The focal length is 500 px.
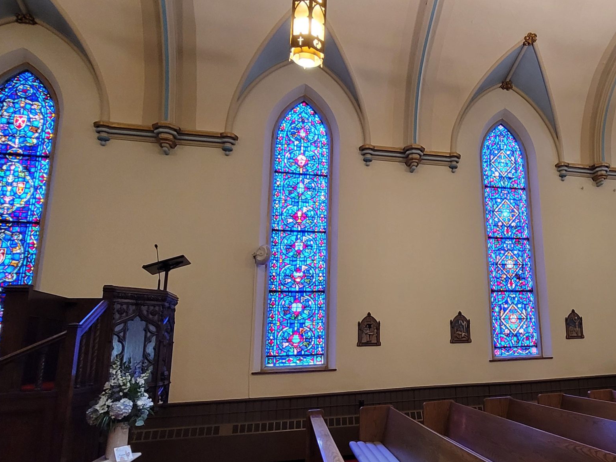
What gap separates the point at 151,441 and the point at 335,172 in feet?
14.3

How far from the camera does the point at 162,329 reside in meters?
5.73

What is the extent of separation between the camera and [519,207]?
8.13 metres

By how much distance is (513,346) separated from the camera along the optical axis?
7584 mm

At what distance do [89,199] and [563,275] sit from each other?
7.17 metres

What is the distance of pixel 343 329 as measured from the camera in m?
7.11

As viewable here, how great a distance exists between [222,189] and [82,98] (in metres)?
2.24

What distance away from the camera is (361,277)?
731cm

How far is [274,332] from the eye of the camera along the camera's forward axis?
7.20 metres

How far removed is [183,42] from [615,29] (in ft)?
22.1

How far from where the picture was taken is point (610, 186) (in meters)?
8.22

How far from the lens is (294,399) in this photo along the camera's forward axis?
6.79 m

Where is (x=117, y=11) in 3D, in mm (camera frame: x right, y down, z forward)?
(-2523, -2977, 7263)

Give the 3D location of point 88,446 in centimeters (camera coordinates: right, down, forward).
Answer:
(-181, 181, 455)

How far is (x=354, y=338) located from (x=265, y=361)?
126cm

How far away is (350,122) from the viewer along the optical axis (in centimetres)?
792

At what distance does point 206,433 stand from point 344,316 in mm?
2284

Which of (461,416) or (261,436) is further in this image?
(261,436)

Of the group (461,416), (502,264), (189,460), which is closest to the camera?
(461,416)

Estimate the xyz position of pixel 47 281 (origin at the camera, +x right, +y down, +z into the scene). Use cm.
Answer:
(-320, 63, 685)

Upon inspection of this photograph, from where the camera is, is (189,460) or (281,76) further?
(281,76)

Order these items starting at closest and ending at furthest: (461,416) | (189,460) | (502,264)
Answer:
(461,416) < (189,460) < (502,264)

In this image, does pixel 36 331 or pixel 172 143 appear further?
pixel 172 143
